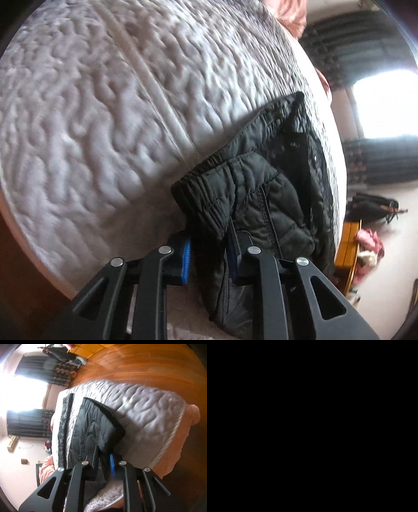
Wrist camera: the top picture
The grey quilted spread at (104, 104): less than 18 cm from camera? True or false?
True
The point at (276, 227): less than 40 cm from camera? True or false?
True
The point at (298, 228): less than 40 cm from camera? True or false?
True
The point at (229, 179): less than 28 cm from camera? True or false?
True
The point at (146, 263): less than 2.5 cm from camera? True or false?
False
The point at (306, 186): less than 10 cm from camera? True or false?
False
